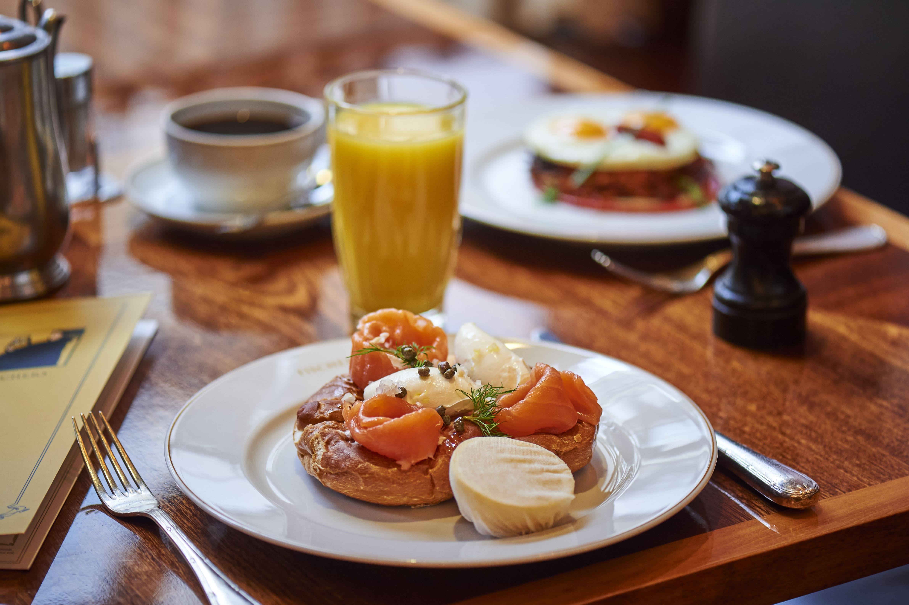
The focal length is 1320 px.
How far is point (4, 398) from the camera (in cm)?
71.0
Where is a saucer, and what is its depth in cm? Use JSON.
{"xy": [186, 217], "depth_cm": 91.3}
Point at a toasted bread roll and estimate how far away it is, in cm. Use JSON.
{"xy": [381, 470], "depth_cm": 61.3}
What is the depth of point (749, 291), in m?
0.788
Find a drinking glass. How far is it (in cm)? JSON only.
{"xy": [395, 186], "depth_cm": 78.3}
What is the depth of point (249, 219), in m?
0.918
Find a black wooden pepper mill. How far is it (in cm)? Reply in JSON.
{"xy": [761, 262], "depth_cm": 78.2}
